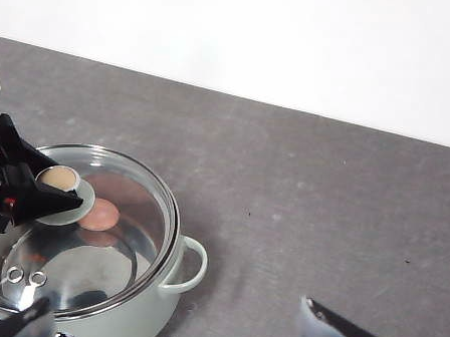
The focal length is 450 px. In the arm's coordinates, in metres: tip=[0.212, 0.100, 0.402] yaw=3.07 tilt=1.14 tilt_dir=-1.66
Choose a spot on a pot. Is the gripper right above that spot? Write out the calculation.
Pot: pixel (141, 314)
Spot straight below the gripper: below the picture
Offset right in the picture ≈ -0.019 m
Offset up in the picture ≈ 0.172 m
Picture right, in the arm's axes = (cos(yaw), sin(yaw)) = (cos(3.07), sin(3.07)) = (-0.997, 0.072)
Picture up, in the arm's axes = (-sin(yaw), cos(yaw)) = (-0.072, -0.997)
Move = offset right × picture right + offset up × picture up = -0.019 × (-0.997, 0.072) + 0.172 × (-0.072, -0.997) = (0.007, -0.173) m
Target = tip + move = (0.212, 0.100) + (0.007, -0.173) = (0.219, -0.073) m
Length of the move = √(0.007² + (-0.173)²) = 0.173 m
Lined up (within 0.02 m)? 0.173 ≥ 0.02, so no
